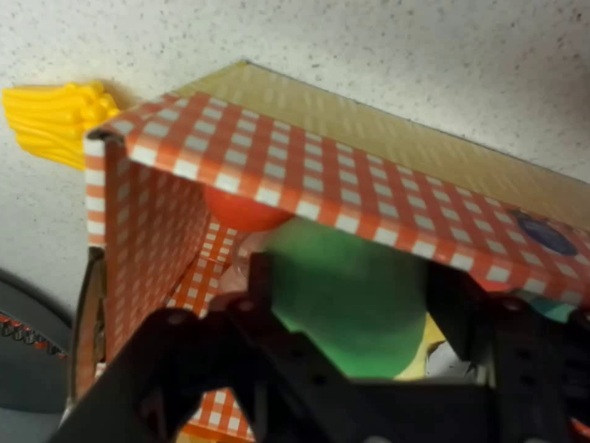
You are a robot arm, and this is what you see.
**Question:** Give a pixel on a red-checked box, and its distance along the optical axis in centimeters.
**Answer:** <282, 148>, 13 centimetres

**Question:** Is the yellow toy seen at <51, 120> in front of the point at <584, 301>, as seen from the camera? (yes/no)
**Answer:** No.

